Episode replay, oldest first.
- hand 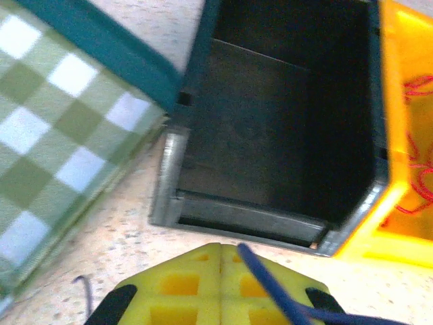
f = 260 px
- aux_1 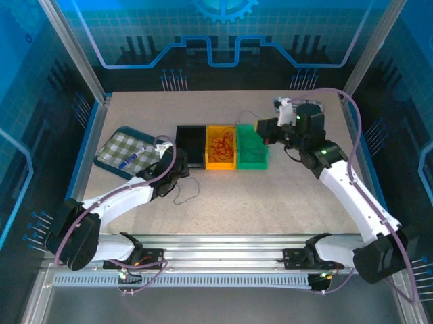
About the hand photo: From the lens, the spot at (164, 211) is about 14.4 cm away.
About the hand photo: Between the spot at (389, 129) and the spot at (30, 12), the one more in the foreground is the spot at (389, 129).
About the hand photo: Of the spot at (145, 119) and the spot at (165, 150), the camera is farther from the spot at (145, 119).
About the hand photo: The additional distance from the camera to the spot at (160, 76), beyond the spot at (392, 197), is 6.5 cm.
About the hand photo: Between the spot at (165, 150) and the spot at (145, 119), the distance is 6.3 cm.
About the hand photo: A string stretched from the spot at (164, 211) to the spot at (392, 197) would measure 12.5 cm.
